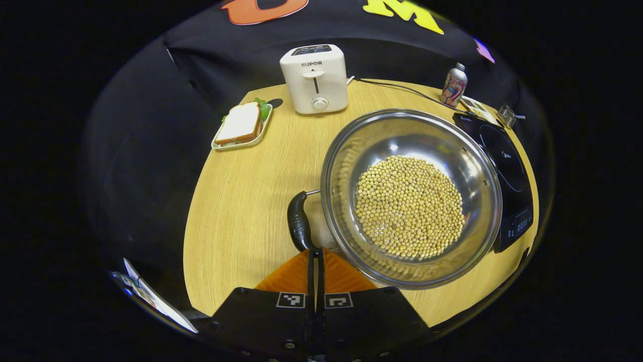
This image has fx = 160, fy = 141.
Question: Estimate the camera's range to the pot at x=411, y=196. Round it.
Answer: ~8in.

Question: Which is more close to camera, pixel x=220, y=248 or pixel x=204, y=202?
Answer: Pixel x=220, y=248.

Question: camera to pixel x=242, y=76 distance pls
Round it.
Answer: ~16in.

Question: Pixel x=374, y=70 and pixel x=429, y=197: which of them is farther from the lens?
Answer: Pixel x=374, y=70.

